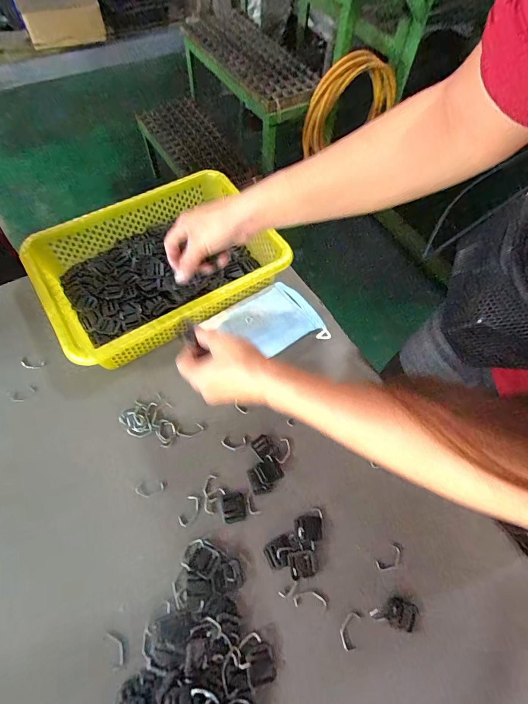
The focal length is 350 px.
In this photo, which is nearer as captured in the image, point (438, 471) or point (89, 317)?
point (438, 471)

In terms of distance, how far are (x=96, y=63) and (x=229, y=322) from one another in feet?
7.573

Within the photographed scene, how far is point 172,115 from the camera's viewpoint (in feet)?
4.507

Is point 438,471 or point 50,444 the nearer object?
point 438,471

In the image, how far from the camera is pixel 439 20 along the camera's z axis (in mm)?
1088

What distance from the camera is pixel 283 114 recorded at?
3.609 feet

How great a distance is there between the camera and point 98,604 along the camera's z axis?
1.311 ft

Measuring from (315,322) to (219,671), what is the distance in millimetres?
449

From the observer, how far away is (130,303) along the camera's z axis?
55.3cm

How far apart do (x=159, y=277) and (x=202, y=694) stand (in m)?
0.530

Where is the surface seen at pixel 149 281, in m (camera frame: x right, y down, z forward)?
(-0.188, -0.115, 0.566)

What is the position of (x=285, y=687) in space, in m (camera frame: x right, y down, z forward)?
(0.023, 0.356, 0.366)

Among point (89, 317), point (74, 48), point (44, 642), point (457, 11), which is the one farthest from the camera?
point (74, 48)

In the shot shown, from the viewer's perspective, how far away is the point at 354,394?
0.887 feet

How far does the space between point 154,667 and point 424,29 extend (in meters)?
1.667

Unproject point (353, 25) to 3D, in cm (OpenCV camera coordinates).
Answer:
(27.2, -98.7, 104.3)

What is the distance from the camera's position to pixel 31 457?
480 millimetres

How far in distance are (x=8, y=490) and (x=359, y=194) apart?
1.855ft

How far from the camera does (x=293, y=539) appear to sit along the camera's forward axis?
430 millimetres

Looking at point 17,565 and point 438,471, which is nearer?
point 438,471

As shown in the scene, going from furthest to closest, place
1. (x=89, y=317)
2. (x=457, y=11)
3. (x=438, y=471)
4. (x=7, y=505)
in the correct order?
(x=457, y=11)
(x=89, y=317)
(x=7, y=505)
(x=438, y=471)

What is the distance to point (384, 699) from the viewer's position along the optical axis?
14.55 inches

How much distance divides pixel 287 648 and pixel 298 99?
1.337 meters
